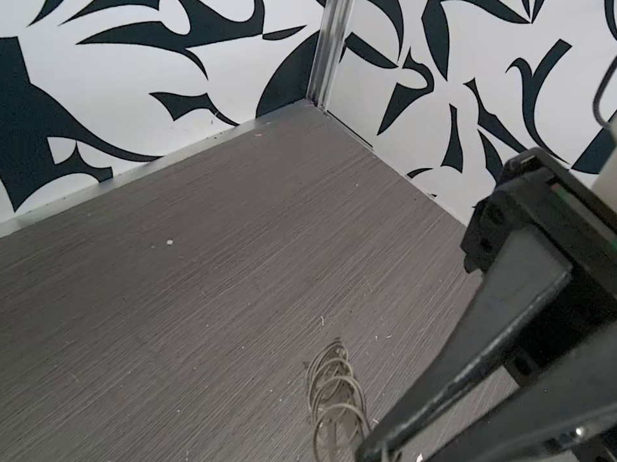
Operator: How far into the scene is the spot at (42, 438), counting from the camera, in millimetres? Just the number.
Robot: 415
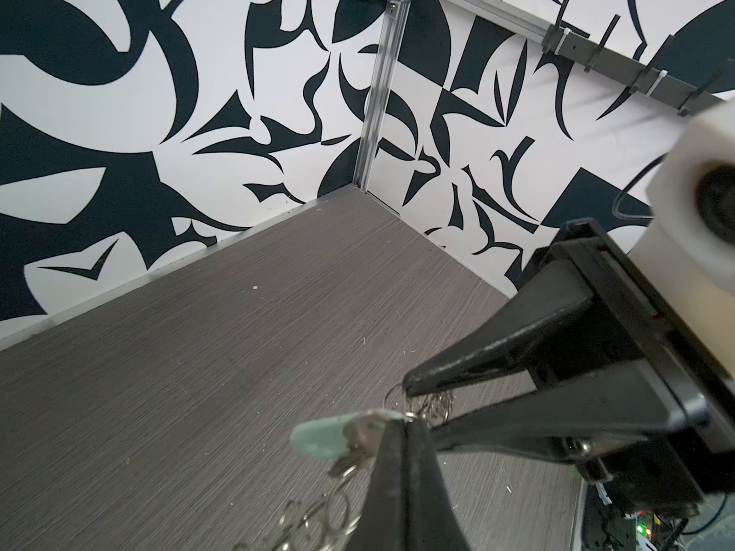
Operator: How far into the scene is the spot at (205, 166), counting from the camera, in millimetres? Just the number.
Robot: 542
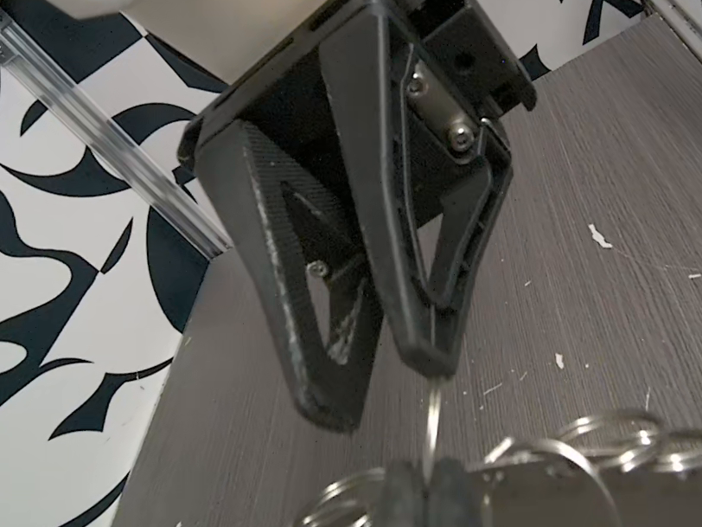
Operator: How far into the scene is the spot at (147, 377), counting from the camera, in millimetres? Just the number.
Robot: 819
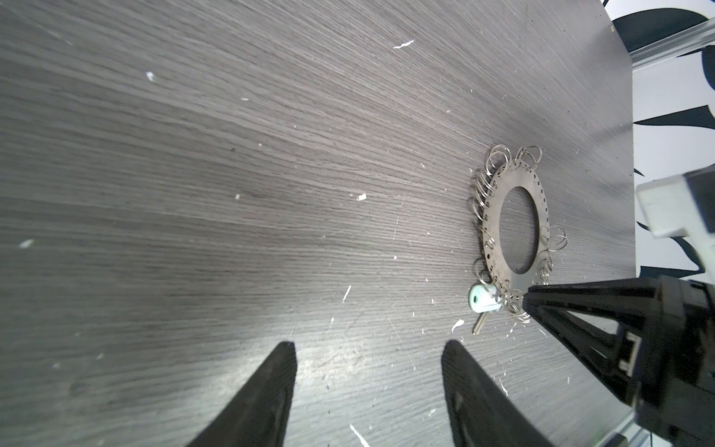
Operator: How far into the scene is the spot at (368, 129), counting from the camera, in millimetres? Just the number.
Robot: 168
